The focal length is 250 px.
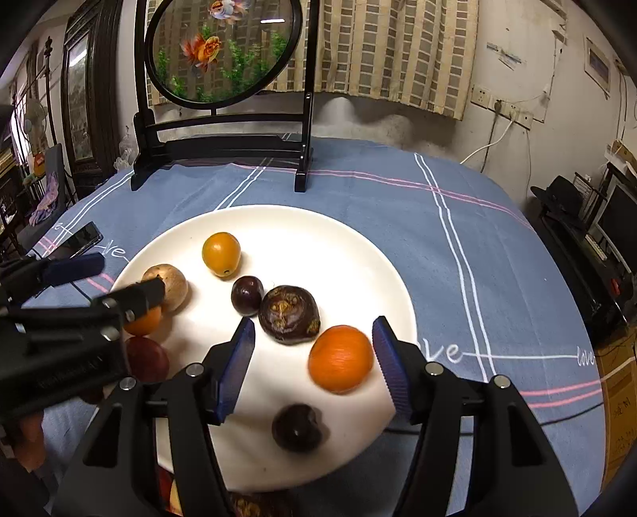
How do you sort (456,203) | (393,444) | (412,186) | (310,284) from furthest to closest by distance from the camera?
1. (412,186)
2. (456,203)
3. (310,284)
4. (393,444)

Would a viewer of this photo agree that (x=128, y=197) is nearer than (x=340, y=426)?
No

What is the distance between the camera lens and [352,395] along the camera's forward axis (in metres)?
0.142

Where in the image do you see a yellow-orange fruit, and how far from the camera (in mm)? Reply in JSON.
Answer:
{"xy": [221, 253], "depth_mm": 202}

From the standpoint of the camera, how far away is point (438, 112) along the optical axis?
2.260ft

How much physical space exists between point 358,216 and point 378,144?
30.7 centimetres

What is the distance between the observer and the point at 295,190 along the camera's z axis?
0.361 m

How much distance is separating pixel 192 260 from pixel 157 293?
10.3cm

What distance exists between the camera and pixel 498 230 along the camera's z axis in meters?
0.291

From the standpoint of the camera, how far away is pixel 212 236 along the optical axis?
209mm

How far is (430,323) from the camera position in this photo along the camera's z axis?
0.626 feet

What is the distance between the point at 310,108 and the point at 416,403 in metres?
0.386

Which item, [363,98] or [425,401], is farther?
[363,98]

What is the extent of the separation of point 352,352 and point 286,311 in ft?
0.183

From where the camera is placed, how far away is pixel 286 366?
16.3 centimetres

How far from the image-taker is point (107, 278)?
19.2 centimetres

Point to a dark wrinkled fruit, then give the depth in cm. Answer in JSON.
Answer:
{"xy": [289, 313], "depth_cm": 16.7}

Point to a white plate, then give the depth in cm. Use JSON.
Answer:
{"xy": [318, 230], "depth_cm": 24.3}

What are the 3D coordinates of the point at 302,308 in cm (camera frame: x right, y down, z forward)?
(-0.9, 3.4, 17.0)

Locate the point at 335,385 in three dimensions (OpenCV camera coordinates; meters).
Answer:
(0.012, 0.075, 0.132)
